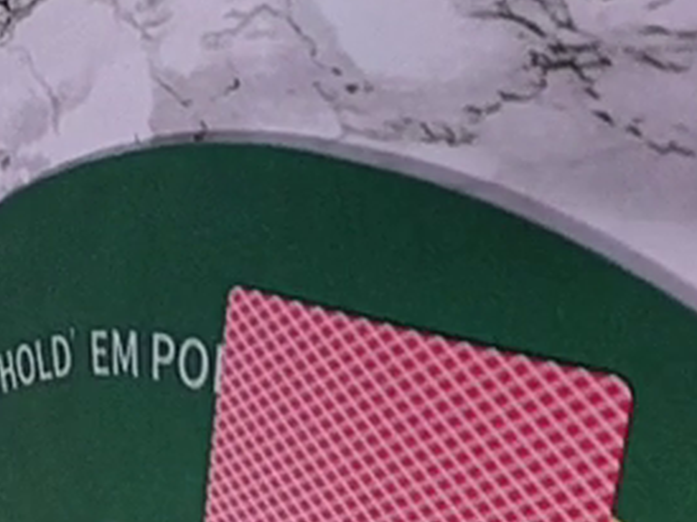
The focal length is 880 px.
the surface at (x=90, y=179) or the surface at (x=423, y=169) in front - The surface at (x=423, y=169).
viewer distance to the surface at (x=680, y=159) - 0.13 m.
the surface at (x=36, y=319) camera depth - 0.23 m.
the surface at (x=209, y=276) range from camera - 0.19 m.
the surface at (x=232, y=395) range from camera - 0.18 m.
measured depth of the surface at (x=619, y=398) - 0.13 m.
